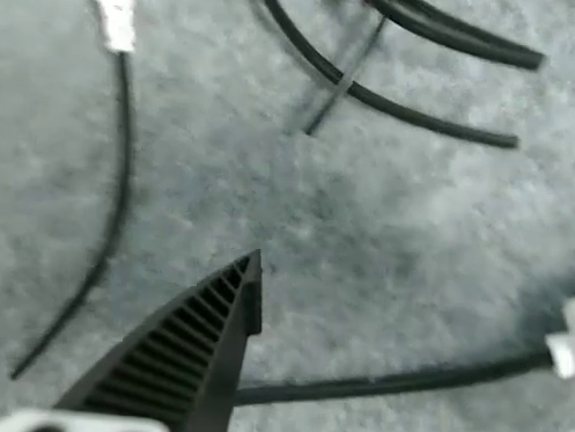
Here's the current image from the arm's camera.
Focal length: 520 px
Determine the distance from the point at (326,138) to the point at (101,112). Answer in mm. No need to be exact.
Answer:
About 82 millimetres, straight-line.
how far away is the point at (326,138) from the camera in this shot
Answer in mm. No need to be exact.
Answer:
That's 170 millimetres.
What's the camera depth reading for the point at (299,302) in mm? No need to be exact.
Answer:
Close to 172 millimetres.
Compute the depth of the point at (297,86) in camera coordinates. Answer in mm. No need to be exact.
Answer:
It's roughly 172 millimetres from the lens.
